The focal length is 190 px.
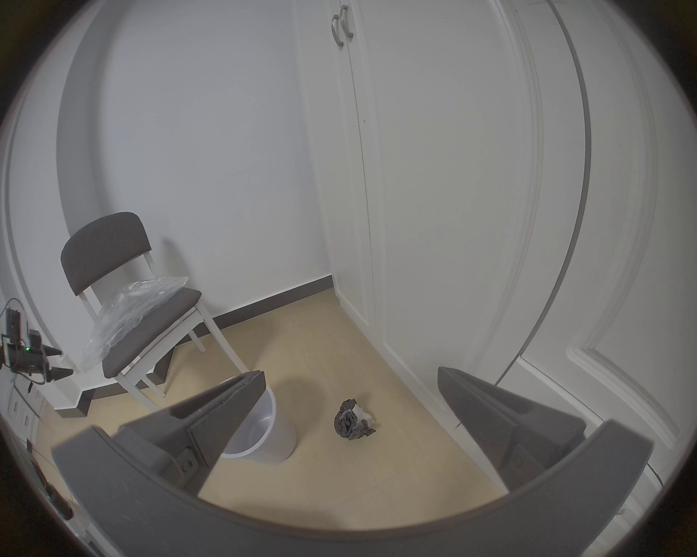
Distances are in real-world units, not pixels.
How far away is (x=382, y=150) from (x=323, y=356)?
2.505 feet

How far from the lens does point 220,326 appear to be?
966 mm

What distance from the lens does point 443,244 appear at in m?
0.28

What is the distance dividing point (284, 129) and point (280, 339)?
1.03 m

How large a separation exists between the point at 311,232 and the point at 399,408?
0.92m

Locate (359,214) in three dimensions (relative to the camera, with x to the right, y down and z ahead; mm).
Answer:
(31, -176, 491)

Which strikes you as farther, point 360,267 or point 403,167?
point 360,267

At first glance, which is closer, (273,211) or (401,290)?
(401,290)

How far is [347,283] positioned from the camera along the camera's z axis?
0.78 m

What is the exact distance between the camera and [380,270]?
495 millimetres

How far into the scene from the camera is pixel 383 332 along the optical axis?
608 millimetres

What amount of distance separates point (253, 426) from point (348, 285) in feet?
2.13

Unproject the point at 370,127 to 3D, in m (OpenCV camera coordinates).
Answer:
(0.046, -0.313, 0.317)

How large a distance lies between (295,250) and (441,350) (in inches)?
34.53

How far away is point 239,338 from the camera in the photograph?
2.966ft

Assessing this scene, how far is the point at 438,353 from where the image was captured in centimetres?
37.5

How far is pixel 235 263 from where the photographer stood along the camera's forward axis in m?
0.89

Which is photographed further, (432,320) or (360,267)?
(360,267)

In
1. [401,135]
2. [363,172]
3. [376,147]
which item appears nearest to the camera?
[401,135]

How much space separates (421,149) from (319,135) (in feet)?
1.48

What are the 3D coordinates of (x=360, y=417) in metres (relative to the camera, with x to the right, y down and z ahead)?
(0.034, 0.390, 0.454)

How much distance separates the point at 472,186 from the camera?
0.653 feet

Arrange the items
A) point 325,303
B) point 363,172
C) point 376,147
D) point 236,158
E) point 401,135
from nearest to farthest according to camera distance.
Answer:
1. point 401,135
2. point 376,147
3. point 363,172
4. point 236,158
5. point 325,303
